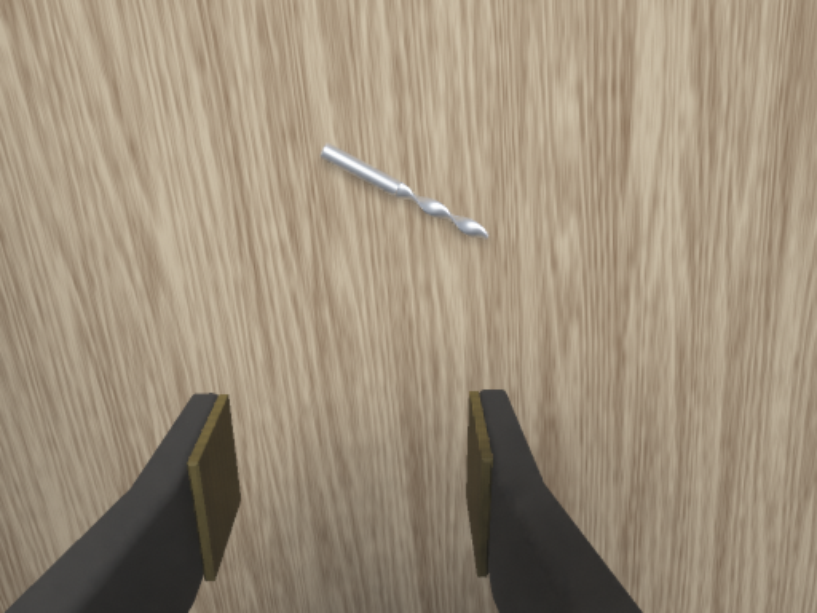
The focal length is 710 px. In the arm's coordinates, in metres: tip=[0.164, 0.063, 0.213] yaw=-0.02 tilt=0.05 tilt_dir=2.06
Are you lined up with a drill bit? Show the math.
Drill bit: pixel (398, 189)
Going straight down, the gripper lands at: (381, 261)
Offset right in the image ≈ 0.006 m
Offset up in the image ≈ 0.026 m
Image right, in the arm's axes = (cos(yaw), sin(yaw)) = (cos(-0.02), sin(-0.02)) = (1.000, -0.020)
Image up, in the arm's axes = (-sin(yaw), cos(yaw)) = (0.020, 1.000)
Move = offset right × image right + offset up × image up = 0.006 × (1.000, -0.020) + 0.026 × (0.020, 1.000) = (0.007, 0.026) m
Target = tip + move = (0.164, 0.063) + (0.007, 0.026) = (0.171, 0.089) m
Distance to move = √(0.007² + 0.026²) = 0.027 m
Lined up (within 0.02 m)? 0.027 ≥ 0.02, so no
